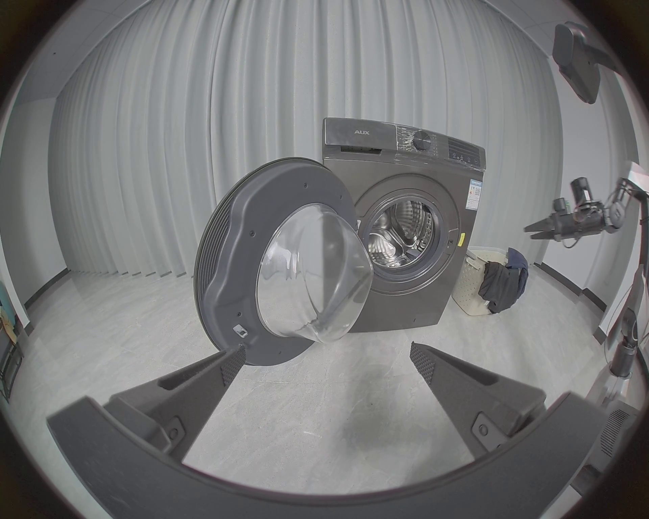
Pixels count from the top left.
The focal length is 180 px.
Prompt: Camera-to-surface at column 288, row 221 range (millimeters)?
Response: Approximately 280 millimeters.

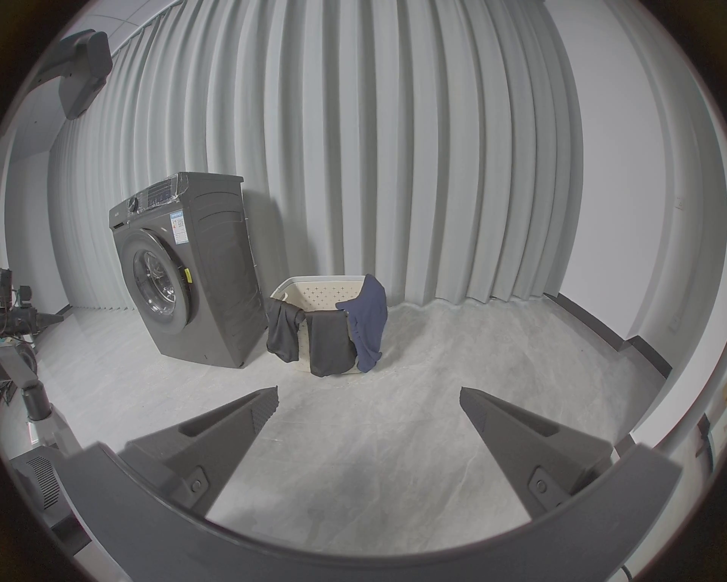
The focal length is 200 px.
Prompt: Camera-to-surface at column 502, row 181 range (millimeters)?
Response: Approximately 924 millimeters.

